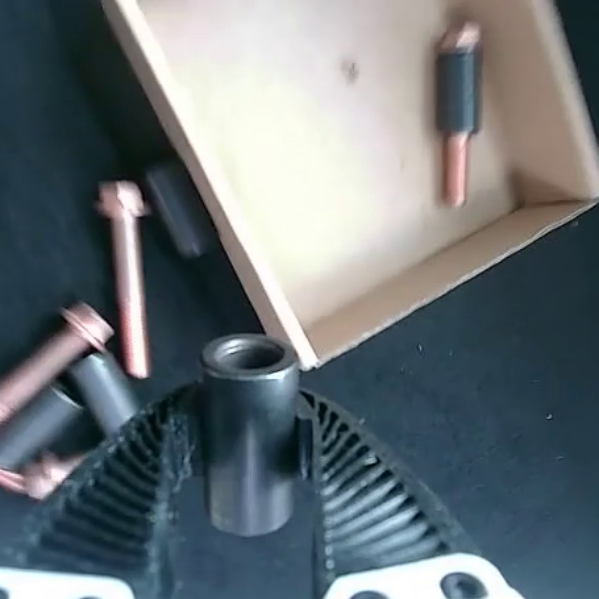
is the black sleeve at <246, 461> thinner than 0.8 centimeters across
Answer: nope
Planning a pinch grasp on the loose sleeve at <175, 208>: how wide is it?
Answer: 1.6 centimeters
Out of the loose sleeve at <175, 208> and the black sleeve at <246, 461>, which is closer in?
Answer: the black sleeve
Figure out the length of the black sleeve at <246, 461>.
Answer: 4.2 centimeters
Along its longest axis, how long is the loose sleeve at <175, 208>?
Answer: 3.8 centimeters
